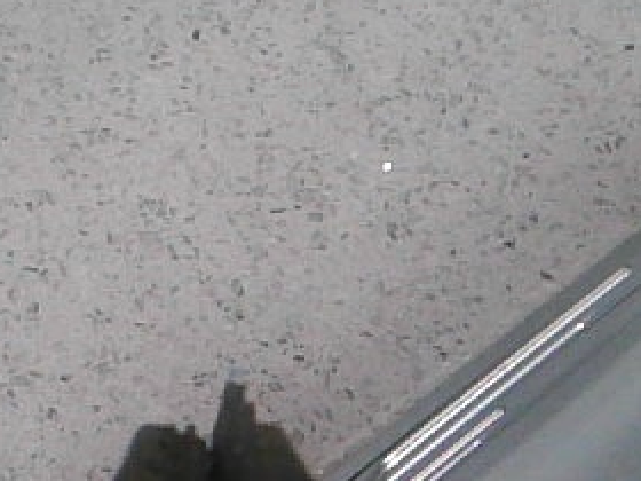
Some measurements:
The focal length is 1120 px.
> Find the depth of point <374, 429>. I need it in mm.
258mm
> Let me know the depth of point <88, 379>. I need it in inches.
10.0in
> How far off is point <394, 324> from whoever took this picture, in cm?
26.9cm
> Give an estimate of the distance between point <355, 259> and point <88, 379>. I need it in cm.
7.1cm
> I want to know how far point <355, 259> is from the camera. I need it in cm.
27.5cm
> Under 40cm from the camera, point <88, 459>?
Yes
